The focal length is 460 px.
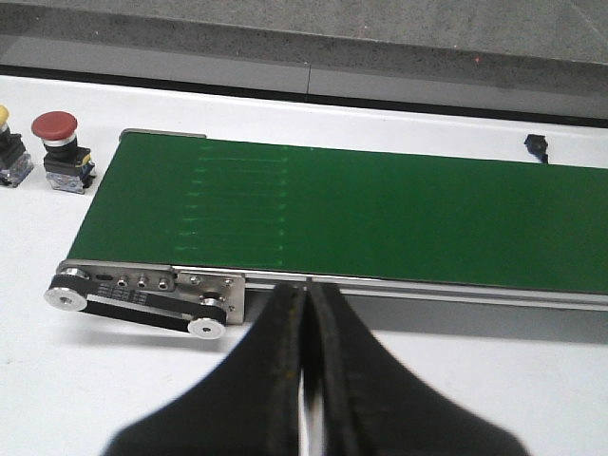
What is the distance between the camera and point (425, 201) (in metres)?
0.407

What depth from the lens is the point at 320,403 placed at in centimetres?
8.9

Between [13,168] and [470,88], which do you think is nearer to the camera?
[13,168]

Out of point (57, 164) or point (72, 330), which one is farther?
point (57, 164)

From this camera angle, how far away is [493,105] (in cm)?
62.3

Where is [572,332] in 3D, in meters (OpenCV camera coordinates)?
(0.235, 0.111, 0.412)

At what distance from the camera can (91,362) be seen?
354 mm

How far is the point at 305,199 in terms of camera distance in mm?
396

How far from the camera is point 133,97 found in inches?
23.29

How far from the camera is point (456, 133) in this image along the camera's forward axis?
601 millimetres

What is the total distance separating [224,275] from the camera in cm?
34.0

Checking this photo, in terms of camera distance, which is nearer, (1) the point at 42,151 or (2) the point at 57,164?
(2) the point at 57,164

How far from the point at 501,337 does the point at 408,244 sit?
0.123 m

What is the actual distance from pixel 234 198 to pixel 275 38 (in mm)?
255

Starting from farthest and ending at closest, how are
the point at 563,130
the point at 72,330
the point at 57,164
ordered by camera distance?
the point at 563,130, the point at 57,164, the point at 72,330

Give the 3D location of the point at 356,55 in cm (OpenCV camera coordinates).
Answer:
(6.3, -18.4, 56.9)

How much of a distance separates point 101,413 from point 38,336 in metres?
0.084

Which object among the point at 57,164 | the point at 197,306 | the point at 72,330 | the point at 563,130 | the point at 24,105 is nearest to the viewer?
the point at 197,306

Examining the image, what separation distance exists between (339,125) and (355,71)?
0.230 feet

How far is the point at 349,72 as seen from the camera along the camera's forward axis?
1.939 ft

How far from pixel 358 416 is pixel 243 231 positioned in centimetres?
30.7

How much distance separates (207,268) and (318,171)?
140 millimetres

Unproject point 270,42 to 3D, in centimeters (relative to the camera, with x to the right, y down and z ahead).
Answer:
(-4.1, -19.7, 55.9)
